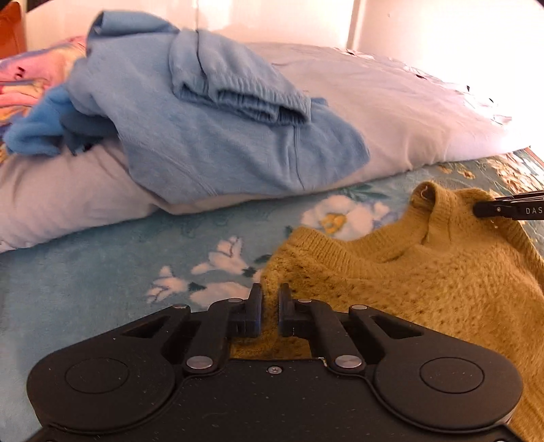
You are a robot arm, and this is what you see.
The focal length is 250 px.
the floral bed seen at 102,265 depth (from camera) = 0.18 metres
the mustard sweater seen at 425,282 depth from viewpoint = 0.15 metres
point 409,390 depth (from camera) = 0.04 metres
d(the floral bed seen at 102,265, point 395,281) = 0.23 metres
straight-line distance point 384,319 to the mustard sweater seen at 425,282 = 0.09 metres
